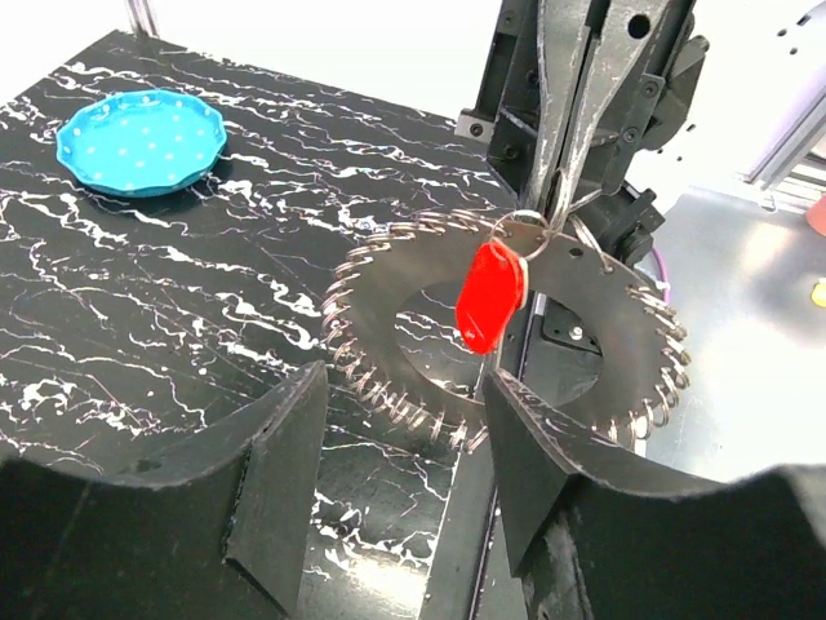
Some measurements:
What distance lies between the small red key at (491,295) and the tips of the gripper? 3.5 centimeters
